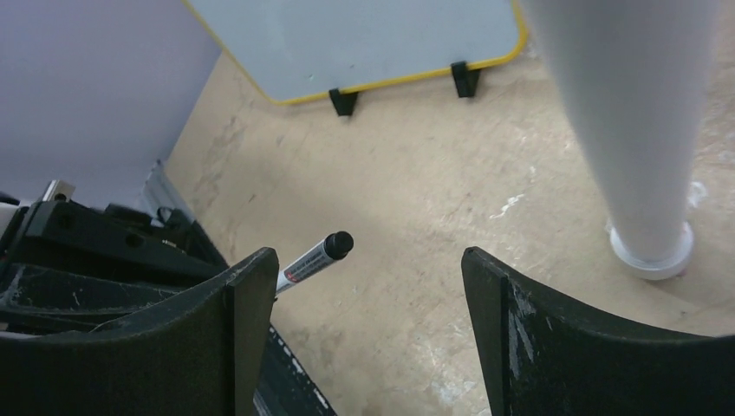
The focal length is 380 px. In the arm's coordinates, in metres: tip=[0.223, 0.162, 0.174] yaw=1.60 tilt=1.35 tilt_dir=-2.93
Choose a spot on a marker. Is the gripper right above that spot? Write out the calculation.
Marker: at (333, 249)
Spot straight below the gripper: (514, 332)
Error right in the image ≈ -0.003 m
Error up in the image ≈ 0.008 m
Image right, in the arm's axes = (cos(yaw), sin(yaw)) = (cos(1.60), sin(1.60)) = (-0.029, 1.000)
Image up, in the arm's axes = (-sin(yaw), cos(yaw)) = (-1.000, -0.029)
Move = error right · image right + error up · image up = -0.003 · (-0.029, 1.000) + 0.008 · (-1.000, -0.029) = (-0.008, -0.003) m
Goal = tip + move = (0.223, 0.162) + (-0.008, -0.003) = (0.215, 0.159) m
Length of the move = √((-0.008)² + (-0.003)²) = 0.009 m
Lined up (within 0.02 m)? 0.009 < 0.02, so yes
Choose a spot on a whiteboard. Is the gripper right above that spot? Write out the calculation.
Whiteboard: at (309, 47)
Spot straight below the gripper: (514, 332)
Error right in the image ≈ -0.126 m
Error up in the image ≈ 0.284 m
Image right, in the arm's axes = (cos(yaw), sin(yaw)) = (cos(1.60), sin(1.60)) = (-0.029, 1.000)
Image up, in the arm's axes = (-sin(yaw), cos(yaw)) = (-1.000, -0.029)
Move = error right · image right + error up · image up = -0.126 · (-0.029, 1.000) + 0.284 · (-1.000, -0.029) = (-0.280, -0.134) m
Goal = tip + move = (0.223, 0.162) + (-0.280, -0.134) = (-0.057, 0.028) m
Length of the move = √((-0.280)² + (-0.134)²) = 0.310 m
Lined up (within 0.02 m)? 0.310 ≥ 0.02, so no
